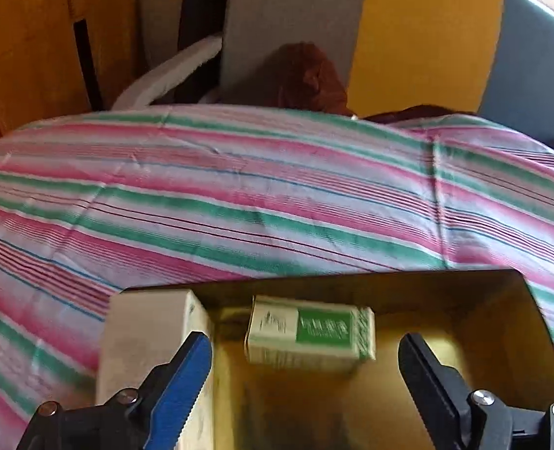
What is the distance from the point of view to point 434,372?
7.7 cm

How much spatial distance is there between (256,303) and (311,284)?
0.109 feet

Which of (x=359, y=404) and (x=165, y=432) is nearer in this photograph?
(x=165, y=432)

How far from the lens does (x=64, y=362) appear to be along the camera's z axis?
0.559 ft

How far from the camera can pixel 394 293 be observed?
0.590 ft

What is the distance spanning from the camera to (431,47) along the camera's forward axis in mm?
616

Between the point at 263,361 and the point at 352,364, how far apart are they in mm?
53

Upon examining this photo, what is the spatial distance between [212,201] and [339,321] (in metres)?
0.168

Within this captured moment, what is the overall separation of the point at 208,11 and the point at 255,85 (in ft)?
1.012

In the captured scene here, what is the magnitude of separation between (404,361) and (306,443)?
3.80 inches

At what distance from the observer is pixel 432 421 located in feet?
0.225

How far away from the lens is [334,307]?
16.6cm

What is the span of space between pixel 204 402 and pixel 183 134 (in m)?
0.302

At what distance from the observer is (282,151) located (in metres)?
0.323

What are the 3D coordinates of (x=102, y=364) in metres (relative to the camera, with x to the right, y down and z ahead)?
(-0.091, 0.068, 0.123)

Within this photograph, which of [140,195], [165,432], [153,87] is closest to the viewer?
[165,432]

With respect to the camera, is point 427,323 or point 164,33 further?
point 164,33

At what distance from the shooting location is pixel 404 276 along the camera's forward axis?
16.6cm

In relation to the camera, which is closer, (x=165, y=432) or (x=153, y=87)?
(x=165, y=432)

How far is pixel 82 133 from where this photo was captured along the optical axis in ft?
1.242

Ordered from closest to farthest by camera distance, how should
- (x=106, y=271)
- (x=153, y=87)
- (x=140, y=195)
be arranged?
(x=106, y=271), (x=140, y=195), (x=153, y=87)

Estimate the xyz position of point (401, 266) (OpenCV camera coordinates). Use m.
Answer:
(0.102, 0.033, 0.230)

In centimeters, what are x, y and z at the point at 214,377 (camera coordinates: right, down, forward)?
(-4.1, 9.5, 17.0)
